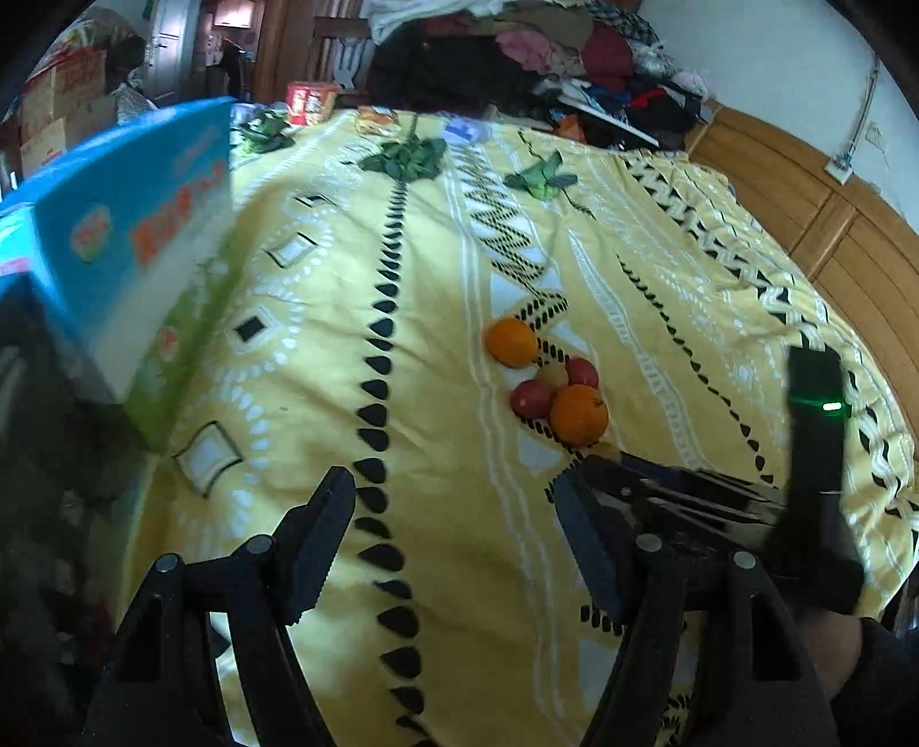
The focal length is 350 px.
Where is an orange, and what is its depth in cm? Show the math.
Position in the image: (510, 343)
Opposite edges: (495, 323), (530, 365)
Size in the image = √((530 − 495)² + (365 − 323)²) = 55 px
Physical size ≈ 4.0 cm
Distance = focal length × physical size ÷ size in the image = 350 × 4.0 ÷ 55 = 25.5 cm
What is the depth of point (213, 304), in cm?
19.5
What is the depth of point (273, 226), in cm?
27.6
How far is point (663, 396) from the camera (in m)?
0.259
